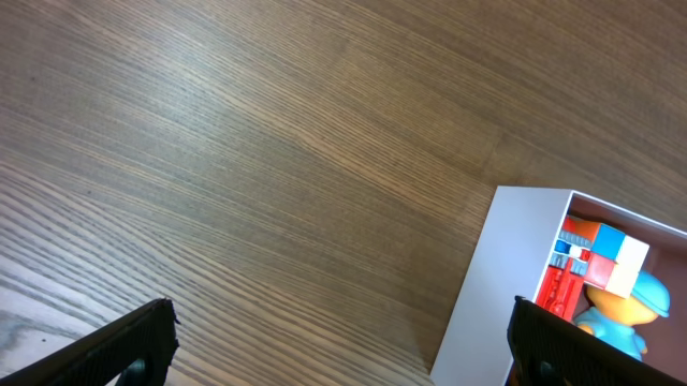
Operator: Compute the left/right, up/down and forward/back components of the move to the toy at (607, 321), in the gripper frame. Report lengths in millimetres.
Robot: 237 to the right, 167 down, 158 forward
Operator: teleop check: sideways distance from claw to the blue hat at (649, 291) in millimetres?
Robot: 261 to the right
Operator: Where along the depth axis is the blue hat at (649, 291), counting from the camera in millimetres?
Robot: 294
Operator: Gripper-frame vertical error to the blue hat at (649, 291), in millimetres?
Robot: 132 down
